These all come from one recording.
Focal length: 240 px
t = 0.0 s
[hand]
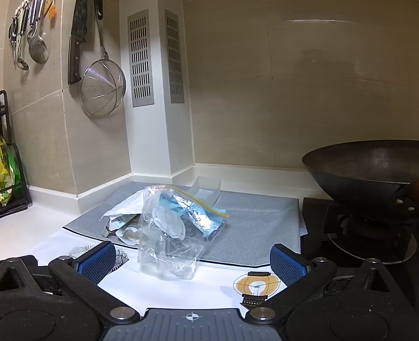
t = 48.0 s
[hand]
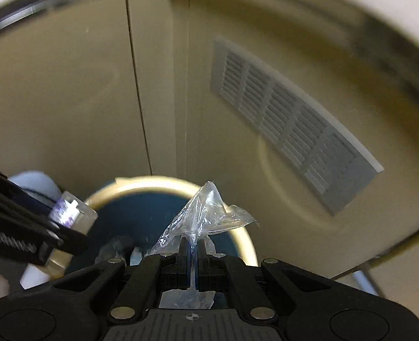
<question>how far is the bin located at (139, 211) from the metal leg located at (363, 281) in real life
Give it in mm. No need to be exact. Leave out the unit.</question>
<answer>360</answer>
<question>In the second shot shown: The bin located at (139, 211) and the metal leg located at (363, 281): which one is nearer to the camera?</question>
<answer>metal leg</answer>
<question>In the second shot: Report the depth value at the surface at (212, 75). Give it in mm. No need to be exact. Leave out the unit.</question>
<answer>309</answer>
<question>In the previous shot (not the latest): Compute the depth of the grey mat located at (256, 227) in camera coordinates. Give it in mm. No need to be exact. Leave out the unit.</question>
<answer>455</answer>
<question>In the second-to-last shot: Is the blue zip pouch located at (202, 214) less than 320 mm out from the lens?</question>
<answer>no</answer>
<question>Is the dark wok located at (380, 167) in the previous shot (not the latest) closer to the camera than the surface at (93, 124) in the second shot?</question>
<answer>no</answer>
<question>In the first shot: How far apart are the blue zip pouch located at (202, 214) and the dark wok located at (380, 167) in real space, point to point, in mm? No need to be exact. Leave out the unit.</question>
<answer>424</answer>
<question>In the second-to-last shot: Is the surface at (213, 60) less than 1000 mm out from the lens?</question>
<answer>yes</answer>
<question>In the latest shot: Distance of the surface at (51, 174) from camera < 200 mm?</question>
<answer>no</answer>
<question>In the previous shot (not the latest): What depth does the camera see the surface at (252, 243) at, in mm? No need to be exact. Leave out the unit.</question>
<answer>400</answer>
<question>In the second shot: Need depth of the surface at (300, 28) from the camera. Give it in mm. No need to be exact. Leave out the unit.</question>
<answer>168</answer>
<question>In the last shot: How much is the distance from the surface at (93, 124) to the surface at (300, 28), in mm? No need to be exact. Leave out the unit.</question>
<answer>343</answer>
